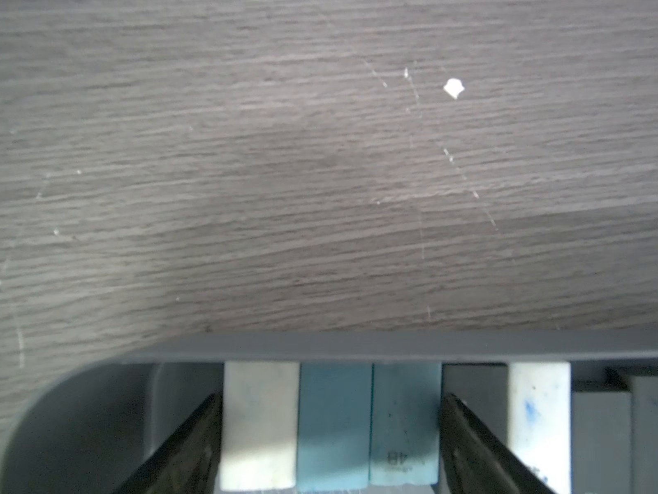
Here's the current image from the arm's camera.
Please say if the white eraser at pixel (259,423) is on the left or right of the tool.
left
